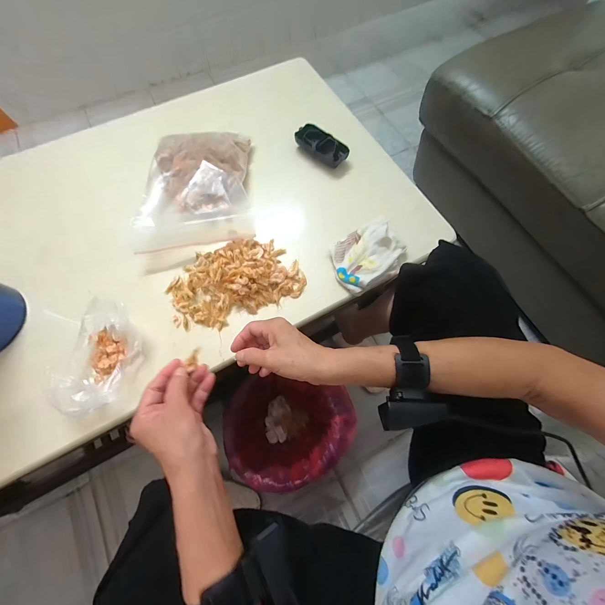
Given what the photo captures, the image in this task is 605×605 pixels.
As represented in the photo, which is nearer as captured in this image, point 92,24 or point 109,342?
point 109,342

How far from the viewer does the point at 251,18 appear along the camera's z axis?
1.392 meters

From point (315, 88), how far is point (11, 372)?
798mm

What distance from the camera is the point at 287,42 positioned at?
4.668 feet

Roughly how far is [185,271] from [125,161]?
0.427 metres

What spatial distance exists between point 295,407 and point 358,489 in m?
0.285

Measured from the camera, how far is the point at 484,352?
288mm

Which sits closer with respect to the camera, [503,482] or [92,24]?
[503,482]

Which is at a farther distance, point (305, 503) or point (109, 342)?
point (305, 503)

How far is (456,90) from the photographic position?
2.402ft

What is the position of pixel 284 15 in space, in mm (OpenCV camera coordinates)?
(-91, -1448, 1357)

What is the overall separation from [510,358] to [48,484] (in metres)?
1.029

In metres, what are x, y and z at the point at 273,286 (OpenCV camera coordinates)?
(-0.049, -0.026, 0.444)

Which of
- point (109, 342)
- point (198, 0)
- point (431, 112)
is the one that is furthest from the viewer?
point (198, 0)

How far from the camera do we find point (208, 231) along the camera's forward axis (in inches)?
19.15

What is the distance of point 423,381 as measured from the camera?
0.970 feet

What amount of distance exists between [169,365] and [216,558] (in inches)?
7.79

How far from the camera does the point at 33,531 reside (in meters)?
0.739

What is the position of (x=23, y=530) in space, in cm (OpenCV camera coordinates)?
(-75.8, 61.8, 72.9)

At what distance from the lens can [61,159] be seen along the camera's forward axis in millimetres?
594

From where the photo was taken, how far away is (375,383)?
30.9cm

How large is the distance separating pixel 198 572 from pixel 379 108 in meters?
1.639

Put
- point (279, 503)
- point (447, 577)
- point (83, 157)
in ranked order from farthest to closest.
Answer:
point (279, 503) → point (83, 157) → point (447, 577)
